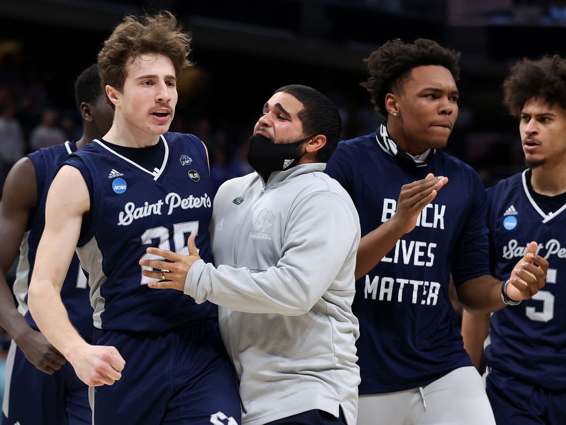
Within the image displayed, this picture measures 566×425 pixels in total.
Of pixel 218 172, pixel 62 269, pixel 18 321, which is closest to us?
pixel 62 269

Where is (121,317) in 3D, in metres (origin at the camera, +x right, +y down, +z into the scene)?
(-0.66, 0.43, 3.34)

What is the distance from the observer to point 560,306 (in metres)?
4.41

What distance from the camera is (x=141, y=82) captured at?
136 inches

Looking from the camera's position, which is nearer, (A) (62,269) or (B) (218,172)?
(A) (62,269)

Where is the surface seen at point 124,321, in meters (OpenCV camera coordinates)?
(-0.65, 0.44, 3.33)

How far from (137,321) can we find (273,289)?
605 millimetres

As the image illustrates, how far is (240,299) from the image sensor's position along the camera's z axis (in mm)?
3140

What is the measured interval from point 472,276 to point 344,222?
129 centimetres

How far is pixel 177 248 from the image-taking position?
3.42 metres

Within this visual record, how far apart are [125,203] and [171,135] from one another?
0.55 m

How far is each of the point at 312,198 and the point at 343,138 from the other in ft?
50.6

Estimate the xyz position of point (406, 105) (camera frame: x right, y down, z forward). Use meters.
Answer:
(0.65, -0.56, 4.29)

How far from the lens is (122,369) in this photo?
3.10 m

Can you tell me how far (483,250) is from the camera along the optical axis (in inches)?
172

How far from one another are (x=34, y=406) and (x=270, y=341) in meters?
1.69

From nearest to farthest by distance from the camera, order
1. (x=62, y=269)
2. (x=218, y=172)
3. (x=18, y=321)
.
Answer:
(x=62, y=269), (x=18, y=321), (x=218, y=172)

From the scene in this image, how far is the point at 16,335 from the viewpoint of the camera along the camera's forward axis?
3.95m

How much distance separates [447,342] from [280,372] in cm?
122

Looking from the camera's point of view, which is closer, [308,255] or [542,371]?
[308,255]

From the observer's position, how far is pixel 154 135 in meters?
3.57

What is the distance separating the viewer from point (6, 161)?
13.6m

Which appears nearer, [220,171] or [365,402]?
[365,402]
